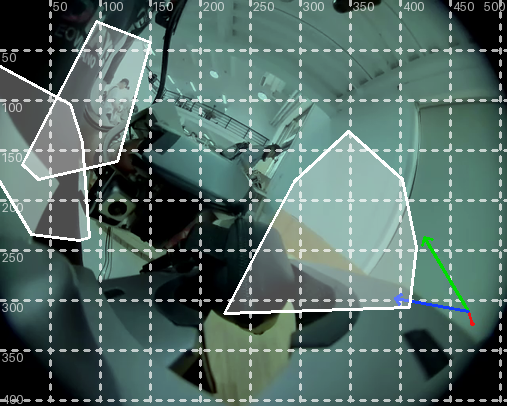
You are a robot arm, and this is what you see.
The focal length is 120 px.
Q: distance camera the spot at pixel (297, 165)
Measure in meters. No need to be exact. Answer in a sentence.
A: Relative to the camera, the spot at pixel (297, 165) sits at a depth of 1.9 metres.
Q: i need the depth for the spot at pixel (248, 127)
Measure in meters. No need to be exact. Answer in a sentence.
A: Measured from the camera, the spot at pixel (248, 127) is 5.4 metres away.
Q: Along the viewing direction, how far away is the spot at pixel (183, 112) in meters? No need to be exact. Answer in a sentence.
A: The spot at pixel (183, 112) lies at roughly 4.4 metres from the camera.
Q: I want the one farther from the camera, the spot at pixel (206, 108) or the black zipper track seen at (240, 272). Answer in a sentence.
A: Of the spot at pixel (206, 108) and the black zipper track seen at (240, 272), the one with the larger depth is the spot at pixel (206, 108).
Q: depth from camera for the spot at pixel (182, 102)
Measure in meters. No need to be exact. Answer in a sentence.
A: The spot at pixel (182, 102) is at a depth of 4.4 metres.
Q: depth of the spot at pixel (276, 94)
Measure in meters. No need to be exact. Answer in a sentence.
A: The distance between the lens and the spot at pixel (276, 94) is 4.2 metres.
